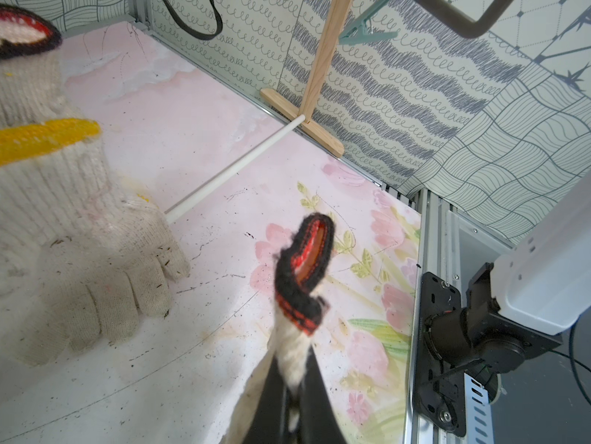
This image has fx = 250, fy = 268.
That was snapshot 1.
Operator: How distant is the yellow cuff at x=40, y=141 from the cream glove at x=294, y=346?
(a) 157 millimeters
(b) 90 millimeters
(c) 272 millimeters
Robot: a
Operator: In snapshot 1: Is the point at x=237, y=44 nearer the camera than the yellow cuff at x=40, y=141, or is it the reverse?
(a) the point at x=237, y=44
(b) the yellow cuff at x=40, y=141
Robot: b
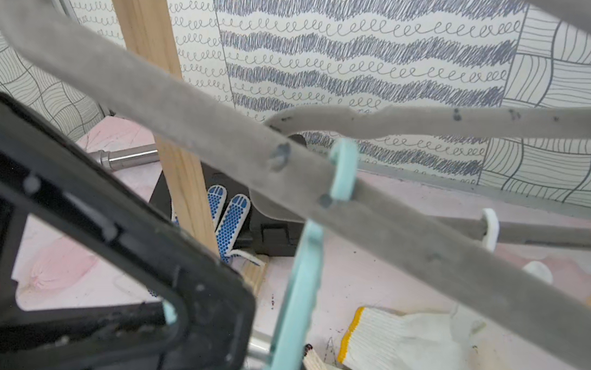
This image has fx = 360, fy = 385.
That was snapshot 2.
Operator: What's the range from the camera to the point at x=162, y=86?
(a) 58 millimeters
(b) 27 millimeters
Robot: a
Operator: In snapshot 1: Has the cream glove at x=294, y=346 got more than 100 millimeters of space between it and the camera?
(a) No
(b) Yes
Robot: a
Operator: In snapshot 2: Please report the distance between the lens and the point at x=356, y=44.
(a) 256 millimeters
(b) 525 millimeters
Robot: b
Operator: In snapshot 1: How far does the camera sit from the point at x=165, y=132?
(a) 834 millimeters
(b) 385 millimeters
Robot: b
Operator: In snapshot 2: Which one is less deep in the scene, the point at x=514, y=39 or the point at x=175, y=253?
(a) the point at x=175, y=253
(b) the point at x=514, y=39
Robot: a
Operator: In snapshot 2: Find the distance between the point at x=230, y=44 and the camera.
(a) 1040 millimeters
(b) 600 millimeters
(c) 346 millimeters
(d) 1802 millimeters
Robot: b
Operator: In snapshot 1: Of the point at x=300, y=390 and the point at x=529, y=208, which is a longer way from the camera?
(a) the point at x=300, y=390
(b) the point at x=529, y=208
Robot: b
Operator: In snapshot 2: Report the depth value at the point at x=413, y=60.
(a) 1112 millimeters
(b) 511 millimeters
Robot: b
